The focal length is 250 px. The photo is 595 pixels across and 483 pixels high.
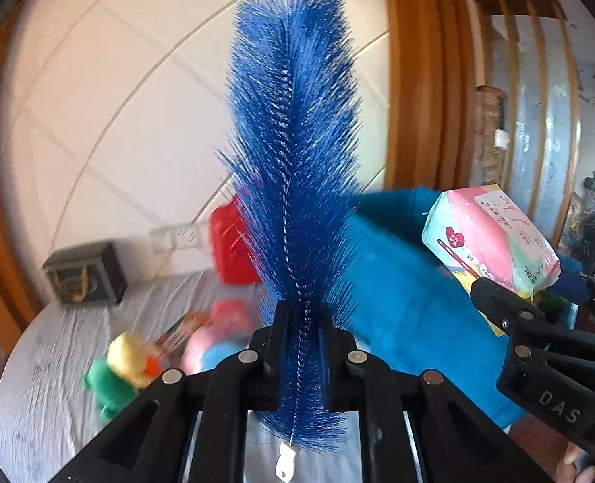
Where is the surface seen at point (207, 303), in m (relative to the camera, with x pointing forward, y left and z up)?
(0.648, 0.252, -0.174)

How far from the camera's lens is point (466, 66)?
0.669m

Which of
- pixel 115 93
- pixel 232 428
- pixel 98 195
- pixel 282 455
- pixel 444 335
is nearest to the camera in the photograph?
pixel 232 428

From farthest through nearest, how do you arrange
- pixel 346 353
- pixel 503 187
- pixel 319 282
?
1. pixel 503 187
2. pixel 319 282
3. pixel 346 353

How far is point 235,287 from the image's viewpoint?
71.9 centimetres

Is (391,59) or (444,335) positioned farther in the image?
(391,59)

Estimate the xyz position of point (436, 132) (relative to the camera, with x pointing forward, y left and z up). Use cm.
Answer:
(75.3, -51.7, 41.0)

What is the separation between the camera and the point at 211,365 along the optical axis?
0.351 meters

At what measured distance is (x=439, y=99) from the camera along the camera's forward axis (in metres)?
0.698

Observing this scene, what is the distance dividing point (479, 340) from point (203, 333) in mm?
445

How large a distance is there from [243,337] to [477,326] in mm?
438

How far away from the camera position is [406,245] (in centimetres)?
31.8

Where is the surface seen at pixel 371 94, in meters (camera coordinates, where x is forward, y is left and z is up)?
(0.762, -0.269, 0.540)

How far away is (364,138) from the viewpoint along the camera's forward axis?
0.826 metres

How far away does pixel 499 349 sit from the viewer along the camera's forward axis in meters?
0.173

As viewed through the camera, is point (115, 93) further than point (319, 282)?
Yes

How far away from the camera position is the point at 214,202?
734mm

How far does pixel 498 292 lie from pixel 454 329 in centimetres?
18.5

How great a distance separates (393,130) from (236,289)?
0.744 meters

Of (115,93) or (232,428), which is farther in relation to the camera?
(115,93)

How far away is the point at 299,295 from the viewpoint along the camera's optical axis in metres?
0.120

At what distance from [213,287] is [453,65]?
1226 millimetres

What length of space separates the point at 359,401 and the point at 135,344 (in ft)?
1.458
